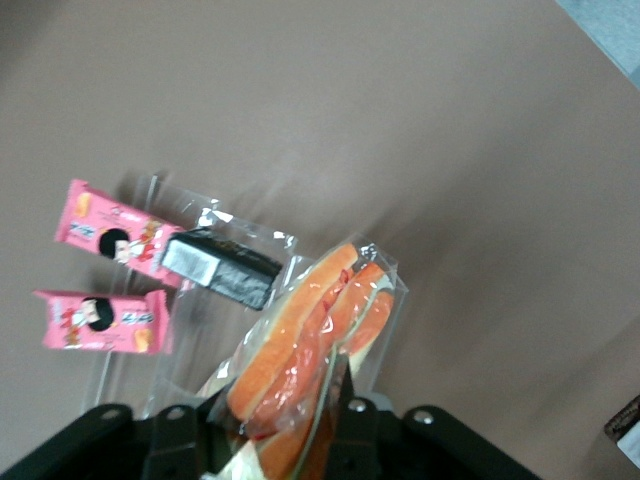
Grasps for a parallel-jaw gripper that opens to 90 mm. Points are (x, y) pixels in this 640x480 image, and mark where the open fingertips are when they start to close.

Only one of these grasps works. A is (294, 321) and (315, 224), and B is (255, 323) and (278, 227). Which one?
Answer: B

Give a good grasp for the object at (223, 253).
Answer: [[185, 216], [258, 314]]

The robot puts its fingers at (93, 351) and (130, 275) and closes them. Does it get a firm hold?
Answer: Yes

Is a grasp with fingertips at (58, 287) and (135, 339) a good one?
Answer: No

